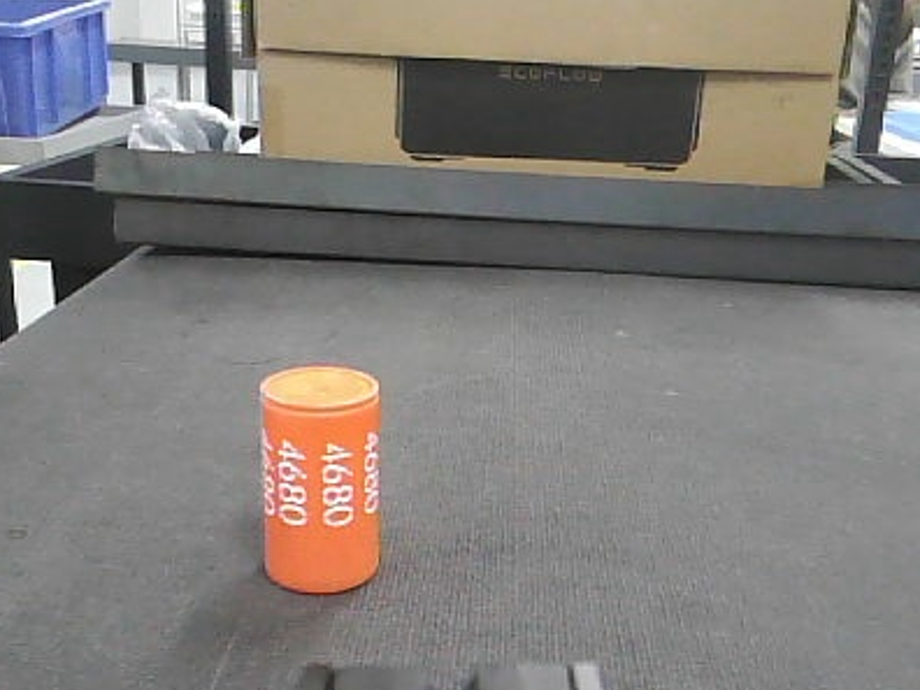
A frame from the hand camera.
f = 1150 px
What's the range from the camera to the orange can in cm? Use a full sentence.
The camera depth at the orange can is 42.2 cm.

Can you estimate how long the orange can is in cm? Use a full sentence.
A ruler laid along the orange can would read about 8.7 cm.

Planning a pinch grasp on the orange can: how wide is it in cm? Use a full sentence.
A gripper closing on the orange can needs an opening of about 4.3 cm.

